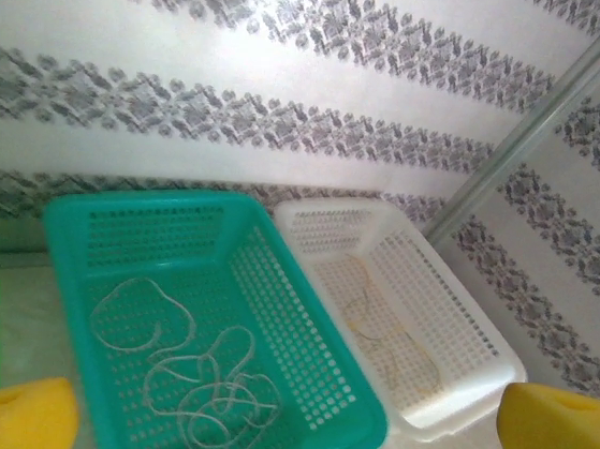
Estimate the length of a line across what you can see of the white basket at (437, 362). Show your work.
Real size ≈ 35.5 cm
Edge pixels: (342, 198), (473, 421)
Size in the image = √((473 - 342)² + (421 - 198)²) = 259 px
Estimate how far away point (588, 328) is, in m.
0.68
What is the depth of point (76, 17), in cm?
35.3
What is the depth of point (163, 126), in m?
0.47
